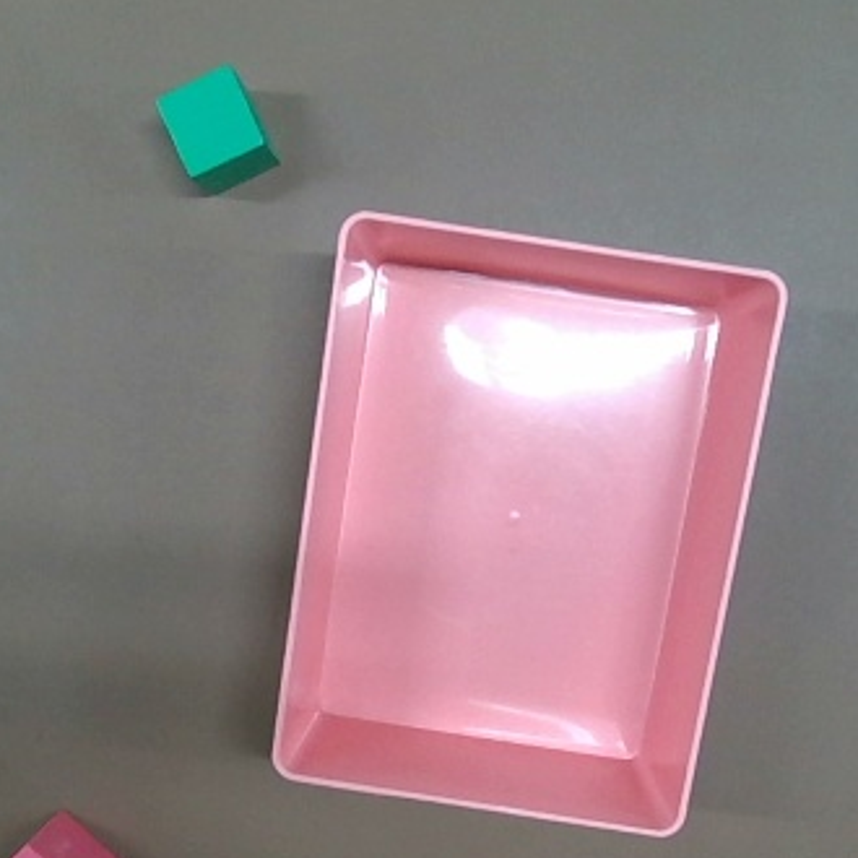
Input: Check whether the width of the green cube at (x=214, y=126) is under 10 centimetres. Answer in JSON.
Output: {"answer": true}
